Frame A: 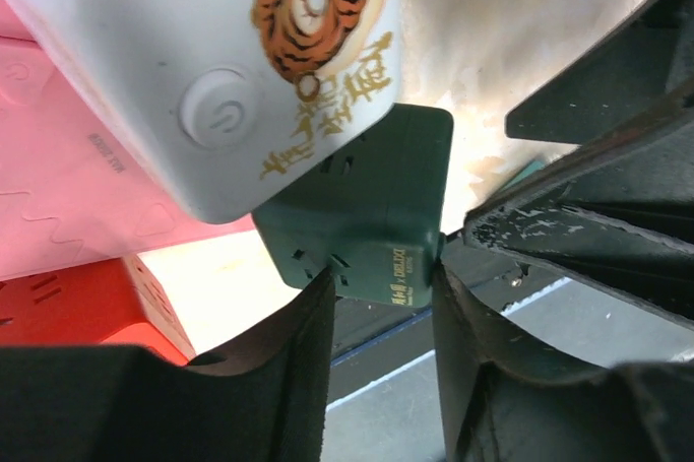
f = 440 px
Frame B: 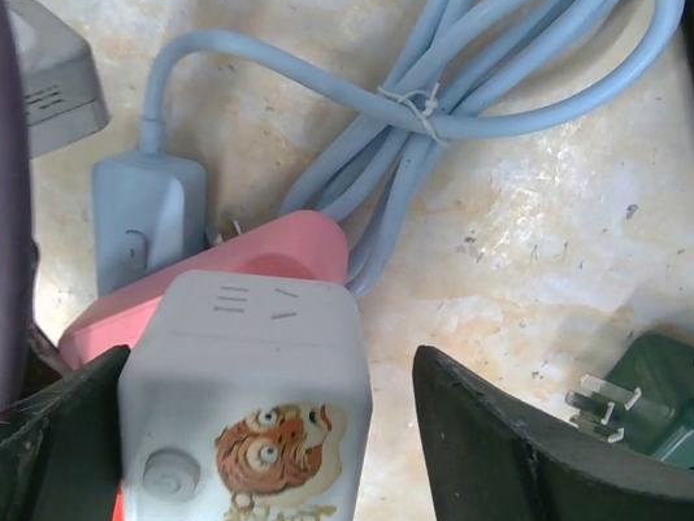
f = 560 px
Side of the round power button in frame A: left.
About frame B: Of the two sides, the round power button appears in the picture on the left.
